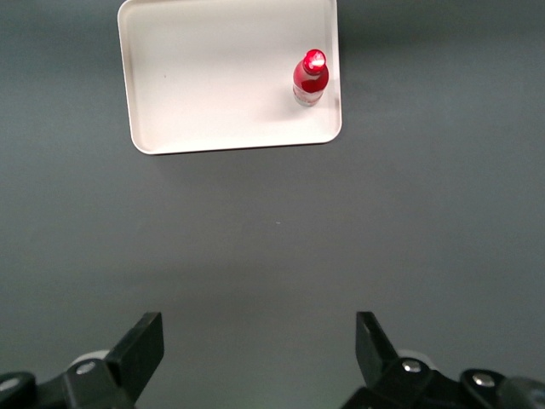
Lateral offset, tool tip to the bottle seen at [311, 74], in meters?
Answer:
Right by 0.053 m.
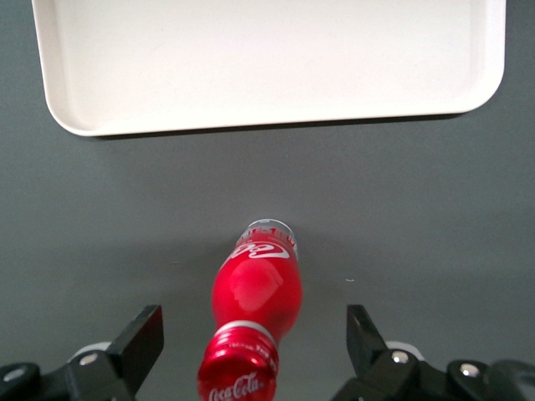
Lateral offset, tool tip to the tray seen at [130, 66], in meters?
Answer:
Left by 0.112 m.
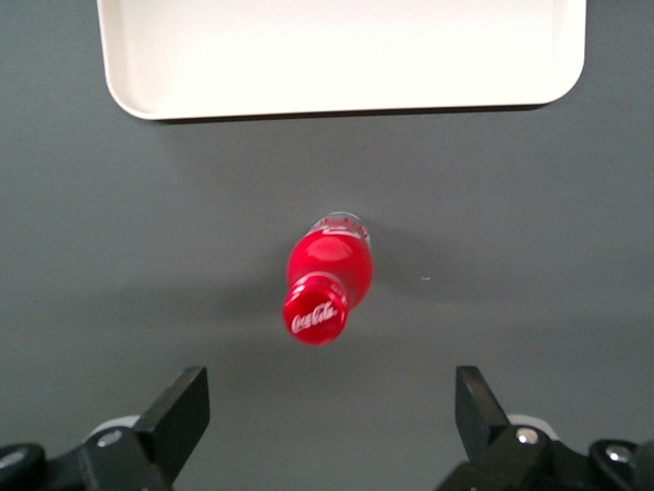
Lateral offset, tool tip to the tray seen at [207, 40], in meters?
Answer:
Left by 0.110 m.
